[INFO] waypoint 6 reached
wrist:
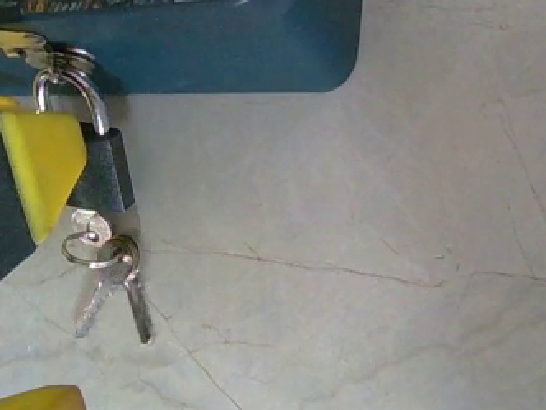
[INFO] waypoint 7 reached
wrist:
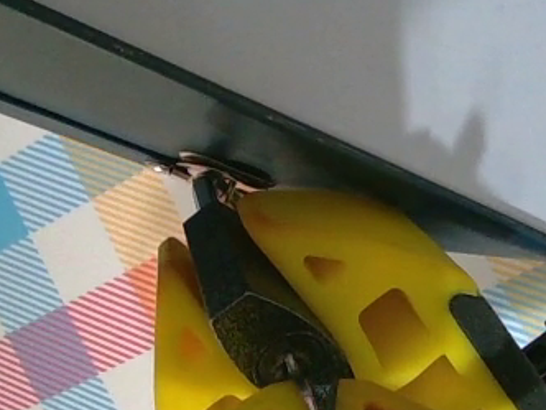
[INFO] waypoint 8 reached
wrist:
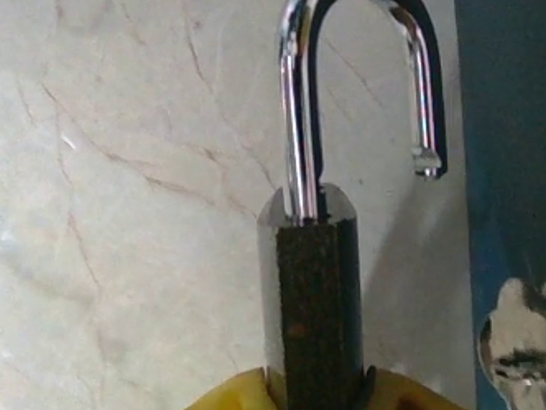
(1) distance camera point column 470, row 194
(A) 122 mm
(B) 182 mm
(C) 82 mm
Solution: A
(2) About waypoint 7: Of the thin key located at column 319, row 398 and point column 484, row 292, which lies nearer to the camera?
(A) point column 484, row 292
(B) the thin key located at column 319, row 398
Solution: B
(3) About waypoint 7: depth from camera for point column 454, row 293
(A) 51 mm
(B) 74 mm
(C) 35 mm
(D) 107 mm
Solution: D
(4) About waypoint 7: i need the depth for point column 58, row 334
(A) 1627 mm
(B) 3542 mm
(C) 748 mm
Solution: C
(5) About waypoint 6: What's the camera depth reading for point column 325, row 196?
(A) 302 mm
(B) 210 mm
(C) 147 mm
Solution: B
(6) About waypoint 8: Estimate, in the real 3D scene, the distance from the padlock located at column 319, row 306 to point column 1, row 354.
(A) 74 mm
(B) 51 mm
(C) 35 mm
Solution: A
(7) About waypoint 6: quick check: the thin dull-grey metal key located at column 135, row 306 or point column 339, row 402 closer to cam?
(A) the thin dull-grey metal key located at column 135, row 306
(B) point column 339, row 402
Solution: B
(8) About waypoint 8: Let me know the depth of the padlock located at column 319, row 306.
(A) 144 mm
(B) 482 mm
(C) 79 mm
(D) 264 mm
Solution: C
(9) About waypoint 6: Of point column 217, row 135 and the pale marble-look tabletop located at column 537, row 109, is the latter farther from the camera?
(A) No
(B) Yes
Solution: A
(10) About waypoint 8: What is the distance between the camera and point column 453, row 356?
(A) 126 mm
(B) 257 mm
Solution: A
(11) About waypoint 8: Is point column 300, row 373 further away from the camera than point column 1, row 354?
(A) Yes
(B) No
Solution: B
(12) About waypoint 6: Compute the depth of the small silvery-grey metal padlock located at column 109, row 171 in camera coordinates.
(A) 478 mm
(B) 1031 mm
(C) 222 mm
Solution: C
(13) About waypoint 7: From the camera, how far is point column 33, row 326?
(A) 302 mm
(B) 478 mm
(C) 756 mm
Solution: C
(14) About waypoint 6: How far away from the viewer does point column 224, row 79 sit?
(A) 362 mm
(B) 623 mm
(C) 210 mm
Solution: C
